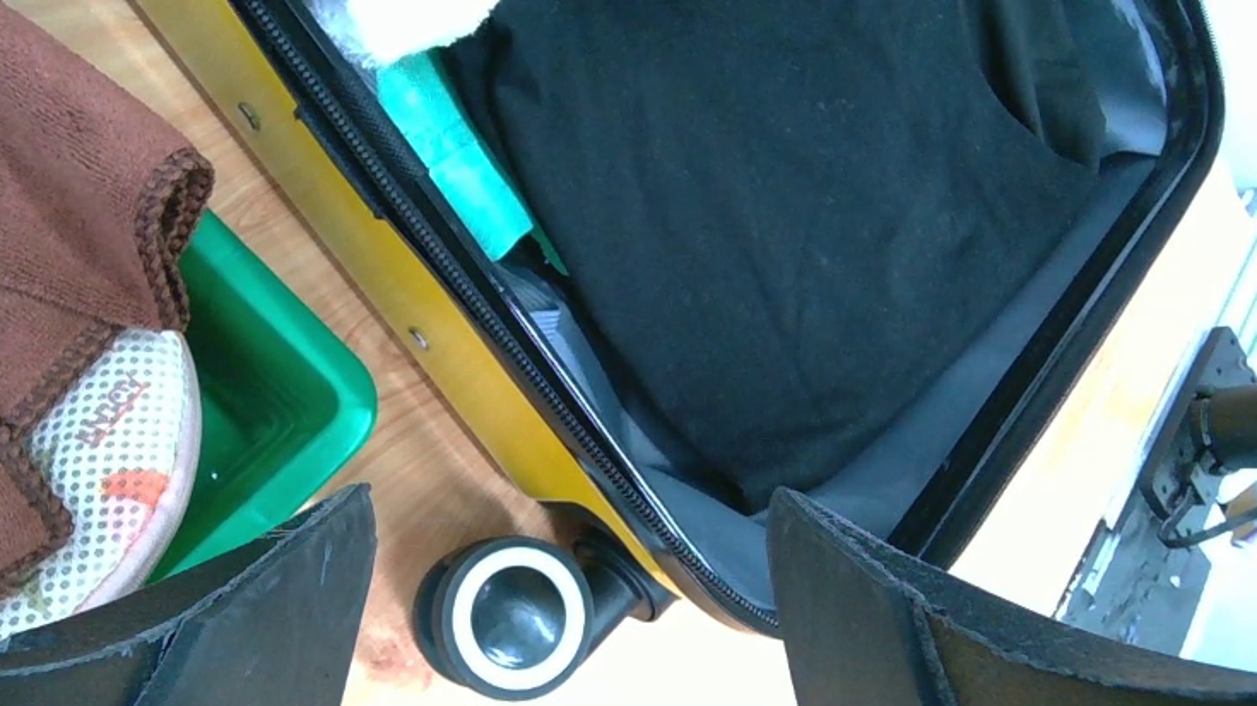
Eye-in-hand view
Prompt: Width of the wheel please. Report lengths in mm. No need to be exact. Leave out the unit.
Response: 64

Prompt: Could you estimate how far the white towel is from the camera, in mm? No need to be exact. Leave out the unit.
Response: 171

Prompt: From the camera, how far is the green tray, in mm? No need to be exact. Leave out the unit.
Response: 226

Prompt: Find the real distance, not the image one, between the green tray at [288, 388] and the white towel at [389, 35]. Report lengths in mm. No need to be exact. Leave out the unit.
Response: 107

